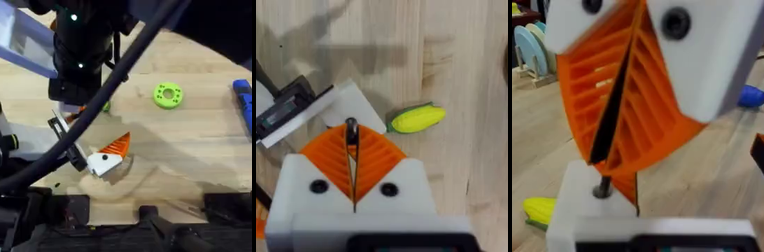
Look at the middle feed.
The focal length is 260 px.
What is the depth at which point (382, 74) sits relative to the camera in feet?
1.28

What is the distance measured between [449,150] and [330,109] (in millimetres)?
292

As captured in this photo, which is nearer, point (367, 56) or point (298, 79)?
point (298, 79)

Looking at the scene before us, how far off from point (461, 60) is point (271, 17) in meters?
0.29

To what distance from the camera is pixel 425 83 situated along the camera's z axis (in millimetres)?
408

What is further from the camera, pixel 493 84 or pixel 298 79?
pixel 493 84

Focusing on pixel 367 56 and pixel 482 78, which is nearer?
pixel 367 56

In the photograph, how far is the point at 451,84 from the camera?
0.42 m

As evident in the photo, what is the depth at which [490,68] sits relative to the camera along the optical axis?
0.42 metres

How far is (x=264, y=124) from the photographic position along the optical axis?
0.600 feet

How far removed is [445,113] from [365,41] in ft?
0.53

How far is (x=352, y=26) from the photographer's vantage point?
0.36 metres

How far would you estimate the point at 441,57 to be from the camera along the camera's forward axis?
0.40 meters

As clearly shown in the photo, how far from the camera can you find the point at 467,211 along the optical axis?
0.48 metres

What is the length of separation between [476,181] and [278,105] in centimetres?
39.0

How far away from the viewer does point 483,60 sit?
415mm

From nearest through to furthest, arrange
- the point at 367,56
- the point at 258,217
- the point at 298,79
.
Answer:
1. the point at 298,79
2. the point at 258,217
3. the point at 367,56

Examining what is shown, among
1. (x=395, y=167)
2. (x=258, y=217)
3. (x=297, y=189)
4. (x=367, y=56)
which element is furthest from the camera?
(x=367, y=56)

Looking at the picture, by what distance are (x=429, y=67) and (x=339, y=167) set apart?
0.30 metres

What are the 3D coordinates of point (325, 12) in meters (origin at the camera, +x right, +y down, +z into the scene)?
(-0.080, -0.160, 0.352)

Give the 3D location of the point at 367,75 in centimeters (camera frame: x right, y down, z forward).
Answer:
(-2.2, -7.7, 38.7)

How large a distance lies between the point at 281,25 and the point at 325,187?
301mm

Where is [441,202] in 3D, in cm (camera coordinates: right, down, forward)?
(10.2, 13.5, 47.0)
